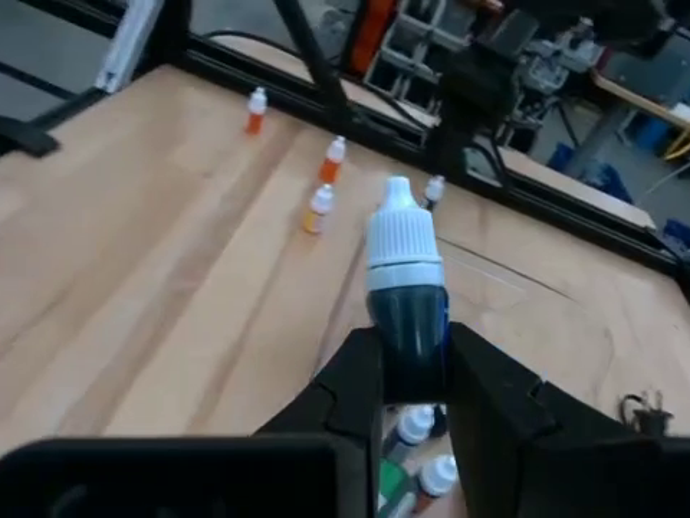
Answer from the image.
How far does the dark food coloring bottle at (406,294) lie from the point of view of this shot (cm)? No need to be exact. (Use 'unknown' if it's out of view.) About 10 cm.
